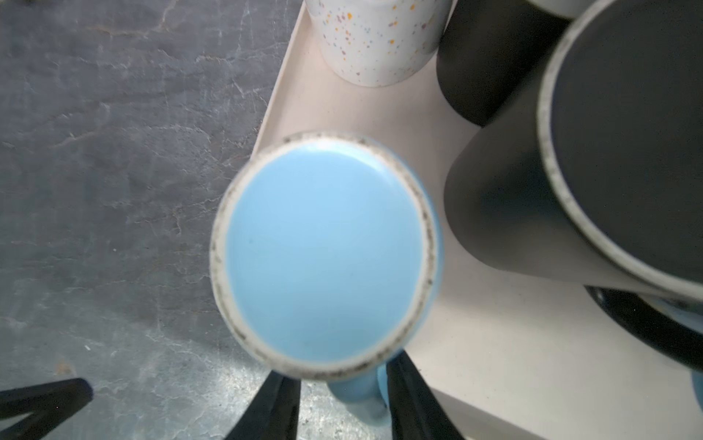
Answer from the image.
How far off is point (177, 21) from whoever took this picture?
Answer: 205 mm.
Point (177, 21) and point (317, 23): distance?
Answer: 148 mm.
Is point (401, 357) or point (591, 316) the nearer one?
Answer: Point (401, 357).
